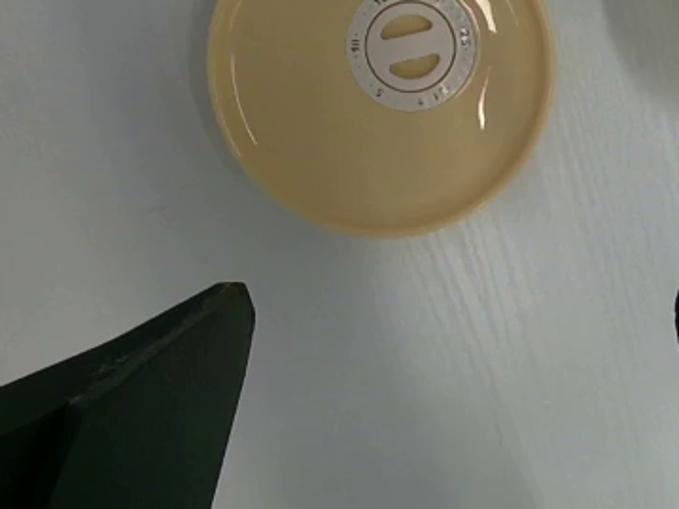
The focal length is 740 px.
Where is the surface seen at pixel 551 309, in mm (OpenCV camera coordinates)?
(82, 21, 279)

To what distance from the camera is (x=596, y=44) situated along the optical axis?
0.819ft

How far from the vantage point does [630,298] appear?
276 millimetres

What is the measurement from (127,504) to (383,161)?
17.0cm

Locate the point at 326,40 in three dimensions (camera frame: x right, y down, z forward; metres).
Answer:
(-0.004, -0.071, 0.245)

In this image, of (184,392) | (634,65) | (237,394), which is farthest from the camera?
(634,65)

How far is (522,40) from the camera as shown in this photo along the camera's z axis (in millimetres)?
243

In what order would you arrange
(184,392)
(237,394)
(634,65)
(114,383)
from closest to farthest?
(114,383) < (184,392) < (237,394) < (634,65)

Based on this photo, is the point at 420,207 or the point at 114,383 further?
the point at 420,207

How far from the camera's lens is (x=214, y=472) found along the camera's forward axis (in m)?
0.138

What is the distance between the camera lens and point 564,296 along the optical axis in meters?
0.277

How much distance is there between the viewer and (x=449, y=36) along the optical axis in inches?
9.57

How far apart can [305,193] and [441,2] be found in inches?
3.14

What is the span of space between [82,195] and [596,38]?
0.189 meters

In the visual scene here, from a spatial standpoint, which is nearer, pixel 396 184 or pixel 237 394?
pixel 237 394

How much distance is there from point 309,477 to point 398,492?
0.036 metres

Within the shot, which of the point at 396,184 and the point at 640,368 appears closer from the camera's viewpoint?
the point at 396,184

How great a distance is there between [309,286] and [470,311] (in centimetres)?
6.1

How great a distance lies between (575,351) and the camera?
0.930 ft

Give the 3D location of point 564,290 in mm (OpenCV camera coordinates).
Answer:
(86, 14, 276)

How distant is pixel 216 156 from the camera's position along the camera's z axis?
0.872 feet

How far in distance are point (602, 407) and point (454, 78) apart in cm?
14.6

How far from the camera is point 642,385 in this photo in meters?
0.287
